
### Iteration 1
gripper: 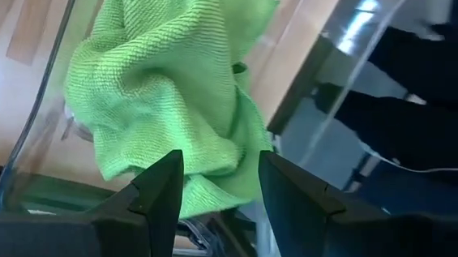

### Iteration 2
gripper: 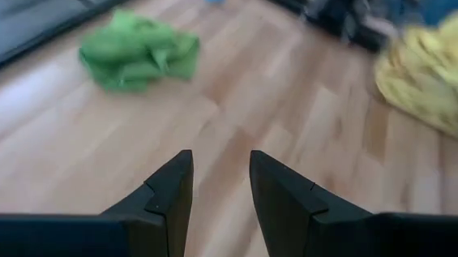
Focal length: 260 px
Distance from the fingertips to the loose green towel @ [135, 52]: 323mm.
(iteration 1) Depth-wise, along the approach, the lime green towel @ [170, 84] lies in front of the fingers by 49mm.
